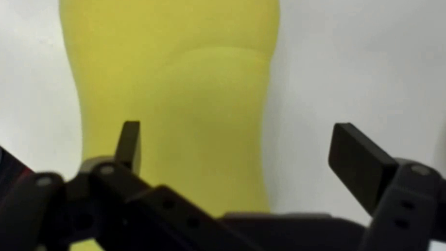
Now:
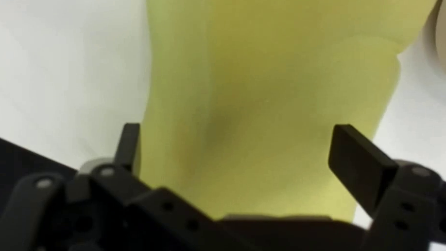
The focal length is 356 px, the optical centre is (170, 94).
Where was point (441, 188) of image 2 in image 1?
on the gripper
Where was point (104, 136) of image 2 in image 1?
hidden
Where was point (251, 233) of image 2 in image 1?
on the gripper
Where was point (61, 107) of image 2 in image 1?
hidden
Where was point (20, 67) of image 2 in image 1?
hidden
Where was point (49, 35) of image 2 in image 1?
hidden
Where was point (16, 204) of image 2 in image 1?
on the gripper
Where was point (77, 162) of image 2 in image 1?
hidden
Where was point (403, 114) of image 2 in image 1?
out of view
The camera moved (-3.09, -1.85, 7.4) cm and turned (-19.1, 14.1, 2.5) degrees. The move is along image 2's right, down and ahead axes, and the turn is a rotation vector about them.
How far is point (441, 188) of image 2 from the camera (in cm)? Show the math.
Same point in image 1: it moves with the camera, so can't triangulate
Estimated depth ~ 11.0 cm
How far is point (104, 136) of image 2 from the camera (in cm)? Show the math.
Same point in image 1: hidden, so can't triangulate
Estimated depth ~ 20.8 cm
